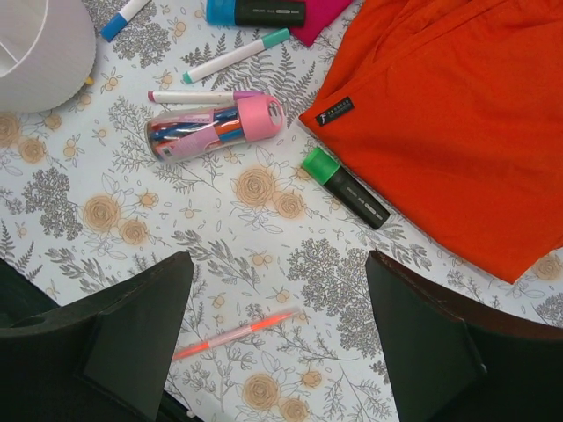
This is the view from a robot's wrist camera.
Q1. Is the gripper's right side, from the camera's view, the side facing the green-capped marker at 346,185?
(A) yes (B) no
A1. (A)

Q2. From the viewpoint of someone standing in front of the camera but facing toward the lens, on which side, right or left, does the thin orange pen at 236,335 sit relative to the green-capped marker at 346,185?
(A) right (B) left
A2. (A)

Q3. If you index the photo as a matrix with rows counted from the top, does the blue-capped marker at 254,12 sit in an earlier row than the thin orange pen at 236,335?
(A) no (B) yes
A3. (B)

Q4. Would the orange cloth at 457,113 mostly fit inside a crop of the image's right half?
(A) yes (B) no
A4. (A)

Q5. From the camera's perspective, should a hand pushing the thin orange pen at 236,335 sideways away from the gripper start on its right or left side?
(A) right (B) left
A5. (A)

